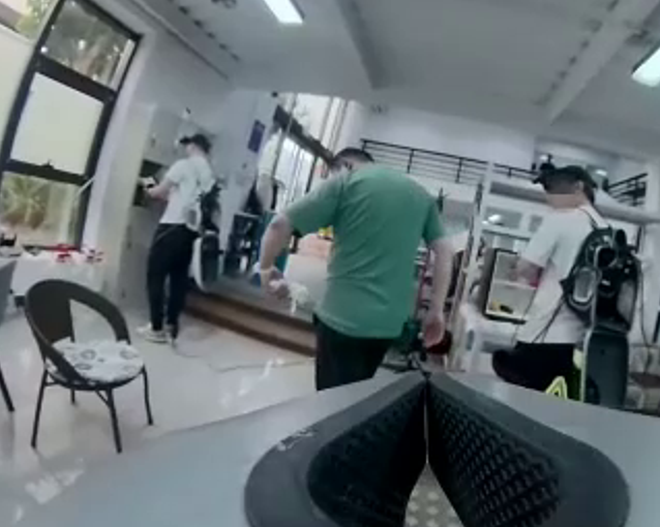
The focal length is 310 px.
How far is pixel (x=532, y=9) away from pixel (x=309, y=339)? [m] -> 3.17 metres.
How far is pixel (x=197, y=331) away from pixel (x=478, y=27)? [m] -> 3.41 metres.
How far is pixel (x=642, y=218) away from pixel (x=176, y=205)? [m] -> 4.26 metres.
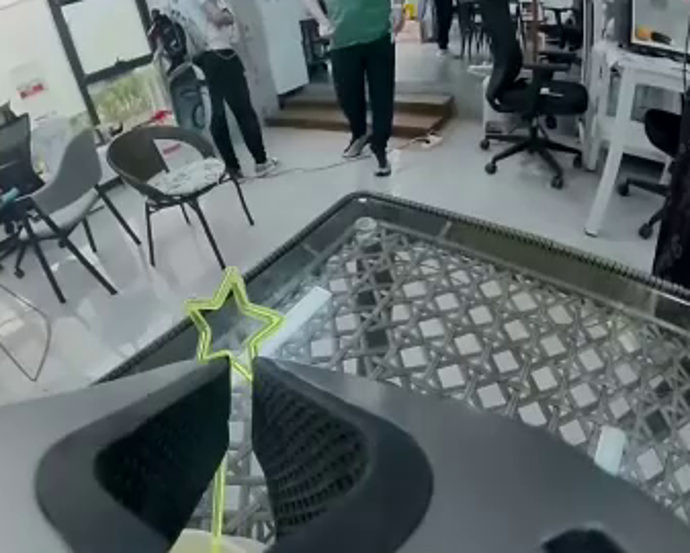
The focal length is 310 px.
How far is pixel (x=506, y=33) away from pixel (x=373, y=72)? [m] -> 0.83 metres.
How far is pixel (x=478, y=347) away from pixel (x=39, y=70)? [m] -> 2.81 metres.
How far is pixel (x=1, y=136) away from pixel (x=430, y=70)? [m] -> 4.25 metres.
